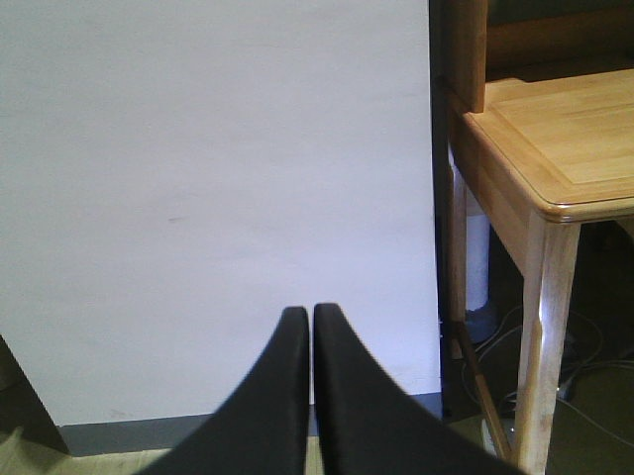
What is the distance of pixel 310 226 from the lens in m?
0.860

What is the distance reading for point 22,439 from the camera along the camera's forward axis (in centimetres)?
129.9

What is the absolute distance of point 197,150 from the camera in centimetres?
78.7

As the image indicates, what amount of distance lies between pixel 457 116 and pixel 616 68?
0.953 ft

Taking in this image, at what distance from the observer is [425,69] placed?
721mm

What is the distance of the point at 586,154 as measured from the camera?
23.36 inches

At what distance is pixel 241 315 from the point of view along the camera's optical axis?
96.3 centimetres

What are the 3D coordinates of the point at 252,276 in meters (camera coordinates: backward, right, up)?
(-0.915, -0.102, -0.112)

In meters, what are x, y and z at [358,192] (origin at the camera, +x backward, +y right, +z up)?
(-0.826, 0.087, 0.041)

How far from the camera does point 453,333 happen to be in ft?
4.006

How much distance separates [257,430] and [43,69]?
79.2 centimetres

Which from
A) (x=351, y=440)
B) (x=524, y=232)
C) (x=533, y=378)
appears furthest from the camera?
(x=533, y=378)

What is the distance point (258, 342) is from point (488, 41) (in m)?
0.731

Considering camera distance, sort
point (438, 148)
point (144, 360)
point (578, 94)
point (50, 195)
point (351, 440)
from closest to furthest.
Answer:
point (351, 440)
point (578, 94)
point (50, 195)
point (438, 148)
point (144, 360)

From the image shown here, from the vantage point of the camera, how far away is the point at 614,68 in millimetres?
837

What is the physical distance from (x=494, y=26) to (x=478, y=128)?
284 millimetres

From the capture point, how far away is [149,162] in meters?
0.798

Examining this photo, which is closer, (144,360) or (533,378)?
(533,378)

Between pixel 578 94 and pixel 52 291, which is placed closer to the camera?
pixel 578 94

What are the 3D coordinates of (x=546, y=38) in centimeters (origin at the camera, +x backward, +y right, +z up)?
(-90.4, 43.7, 32.7)

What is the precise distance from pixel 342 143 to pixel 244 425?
2.391ft

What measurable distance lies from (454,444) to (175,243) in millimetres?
853

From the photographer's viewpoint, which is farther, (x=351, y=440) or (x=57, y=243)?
(x=57, y=243)
